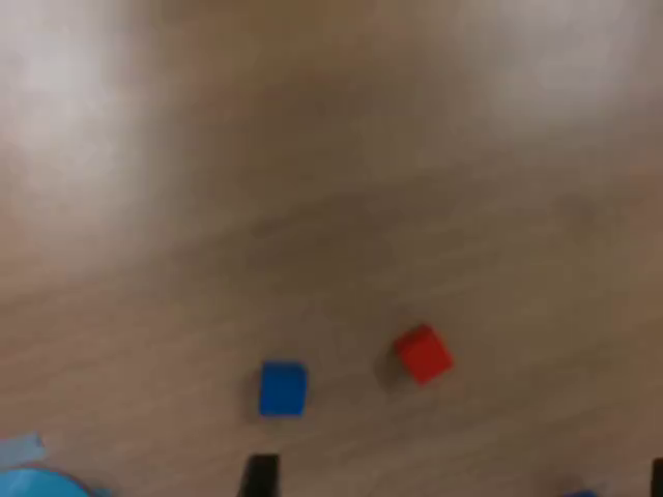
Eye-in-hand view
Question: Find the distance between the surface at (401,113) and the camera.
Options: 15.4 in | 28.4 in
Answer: 15.4 in

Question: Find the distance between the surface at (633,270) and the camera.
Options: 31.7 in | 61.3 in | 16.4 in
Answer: 16.4 in

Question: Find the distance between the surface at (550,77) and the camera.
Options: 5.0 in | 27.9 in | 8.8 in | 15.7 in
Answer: 15.7 in

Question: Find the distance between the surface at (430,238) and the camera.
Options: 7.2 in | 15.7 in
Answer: 15.7 in

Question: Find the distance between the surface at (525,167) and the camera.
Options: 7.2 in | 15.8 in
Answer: 15.8 in

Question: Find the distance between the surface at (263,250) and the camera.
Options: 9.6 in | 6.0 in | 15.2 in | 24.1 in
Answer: 15.2 in

